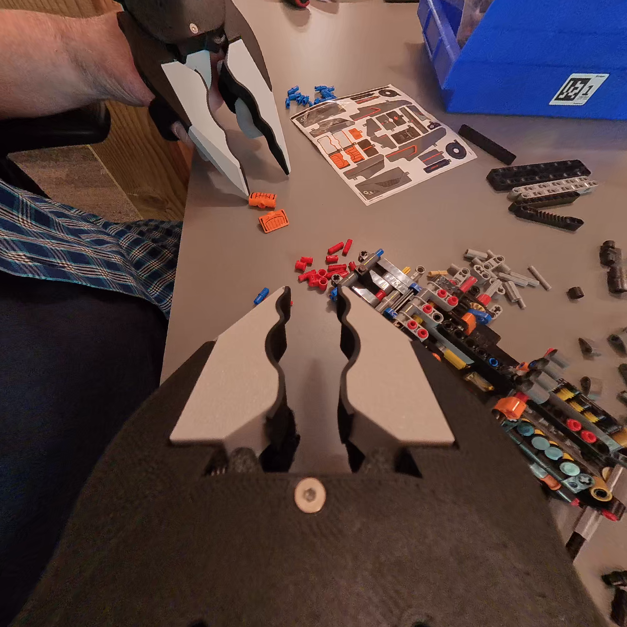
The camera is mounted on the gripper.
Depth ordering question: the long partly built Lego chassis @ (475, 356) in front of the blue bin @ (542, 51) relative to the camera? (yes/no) yes
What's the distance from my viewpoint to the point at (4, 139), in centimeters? about 25.8 centimeters
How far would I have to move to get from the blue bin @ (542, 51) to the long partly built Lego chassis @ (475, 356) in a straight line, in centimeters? about 33.2 centimeters
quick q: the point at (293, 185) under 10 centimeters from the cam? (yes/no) no
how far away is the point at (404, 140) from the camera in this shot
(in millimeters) about 295 millimeters
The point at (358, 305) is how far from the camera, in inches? about 4.5 inches
